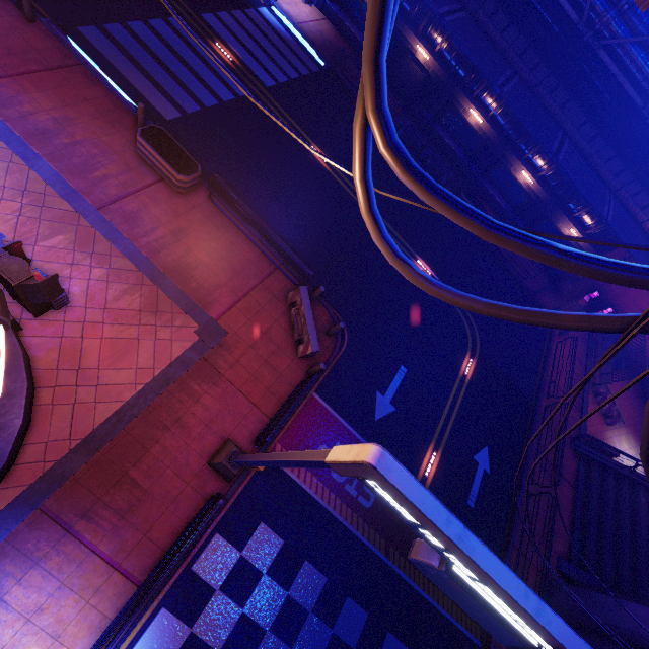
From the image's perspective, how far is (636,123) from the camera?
16922 mm

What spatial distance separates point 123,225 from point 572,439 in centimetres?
2386

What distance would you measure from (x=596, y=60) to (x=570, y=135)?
3.36 m

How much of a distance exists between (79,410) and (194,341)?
11.0 feet

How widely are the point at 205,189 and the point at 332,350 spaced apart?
785 centimetres

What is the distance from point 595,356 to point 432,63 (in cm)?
2232

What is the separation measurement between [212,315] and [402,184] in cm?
1438

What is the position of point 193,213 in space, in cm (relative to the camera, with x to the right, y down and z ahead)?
(-476, -403, 1177)

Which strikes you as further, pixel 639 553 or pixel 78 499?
pixel 639 553

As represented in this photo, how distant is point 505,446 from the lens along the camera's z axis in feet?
51.6

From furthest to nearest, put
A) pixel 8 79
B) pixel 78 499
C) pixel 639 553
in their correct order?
pixel 639 553 → pixel 8 79 → pixel 78 499

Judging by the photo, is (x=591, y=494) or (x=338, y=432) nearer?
(x=338, y=432)

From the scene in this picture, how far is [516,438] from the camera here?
53.6 ft

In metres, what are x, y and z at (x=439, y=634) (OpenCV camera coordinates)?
(3.89, 10.47, 10.97)

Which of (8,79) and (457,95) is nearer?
(8,79)

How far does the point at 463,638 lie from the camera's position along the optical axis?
37.2ft

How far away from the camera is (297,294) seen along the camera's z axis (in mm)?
11977

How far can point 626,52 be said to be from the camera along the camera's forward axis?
48.7ft

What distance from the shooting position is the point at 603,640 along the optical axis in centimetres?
1225

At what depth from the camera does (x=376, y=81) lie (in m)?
2.79

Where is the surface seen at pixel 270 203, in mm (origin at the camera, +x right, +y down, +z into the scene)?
(-2329, -5202, 13930)

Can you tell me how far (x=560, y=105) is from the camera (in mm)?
18203

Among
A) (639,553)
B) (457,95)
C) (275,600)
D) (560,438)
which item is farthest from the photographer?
(457,95)
